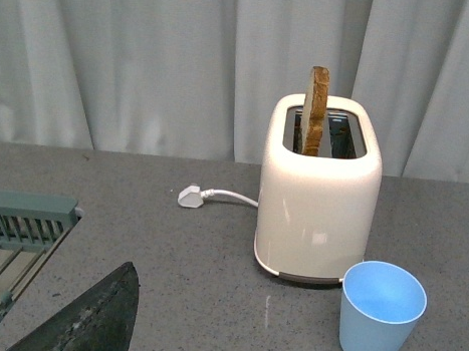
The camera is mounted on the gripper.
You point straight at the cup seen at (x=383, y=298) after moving 4.5 inches to the right and 9.0 inches down.
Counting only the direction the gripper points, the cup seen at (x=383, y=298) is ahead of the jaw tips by 9.2 inches.
